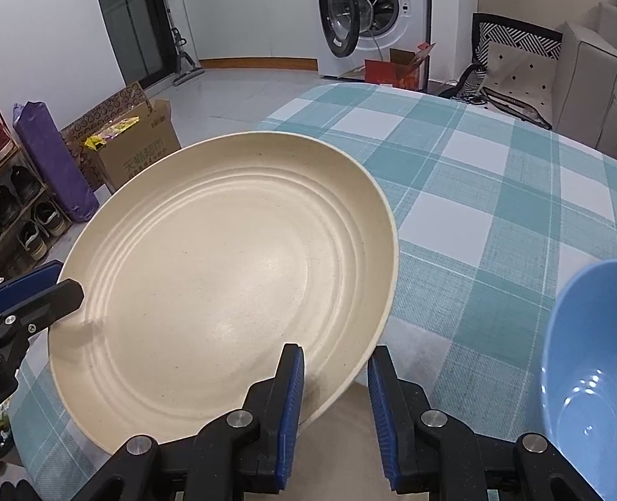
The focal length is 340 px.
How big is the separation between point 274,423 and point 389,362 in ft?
0.148

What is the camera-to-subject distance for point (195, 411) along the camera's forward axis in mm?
130

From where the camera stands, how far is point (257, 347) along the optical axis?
0.482 feet

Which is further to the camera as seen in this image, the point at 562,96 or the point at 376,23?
the point at 376,23

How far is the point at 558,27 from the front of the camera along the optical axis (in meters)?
1.141

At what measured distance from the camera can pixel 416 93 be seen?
0.482m

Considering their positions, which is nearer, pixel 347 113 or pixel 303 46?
pixel 347 113

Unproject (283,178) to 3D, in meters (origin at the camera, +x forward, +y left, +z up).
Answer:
(0.197, 0.015, 0.043)

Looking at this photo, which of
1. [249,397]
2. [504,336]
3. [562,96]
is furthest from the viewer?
[562,96]

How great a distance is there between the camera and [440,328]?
0.220 metres

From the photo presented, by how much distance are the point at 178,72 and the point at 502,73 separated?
7.435ft

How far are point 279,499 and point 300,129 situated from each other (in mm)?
412

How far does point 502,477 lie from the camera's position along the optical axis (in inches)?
2.18

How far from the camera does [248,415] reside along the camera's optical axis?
3.02 inches

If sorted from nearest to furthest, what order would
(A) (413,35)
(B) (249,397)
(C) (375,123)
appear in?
1. (B) (249,397)
2. (C) (375,123)
3. (A) (413,35)

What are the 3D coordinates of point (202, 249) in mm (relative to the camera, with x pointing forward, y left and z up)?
(185, 61, 1)

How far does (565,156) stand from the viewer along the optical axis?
1.127 ft

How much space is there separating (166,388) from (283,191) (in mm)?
124

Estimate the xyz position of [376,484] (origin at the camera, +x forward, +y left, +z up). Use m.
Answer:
(0.152, -0.036, -0.131)

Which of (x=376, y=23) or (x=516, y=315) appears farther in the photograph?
(x=376, y=23)

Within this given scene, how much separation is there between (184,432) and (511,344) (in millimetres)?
214

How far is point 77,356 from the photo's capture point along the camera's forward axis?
0.142 metres

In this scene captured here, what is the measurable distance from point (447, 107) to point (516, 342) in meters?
0.376
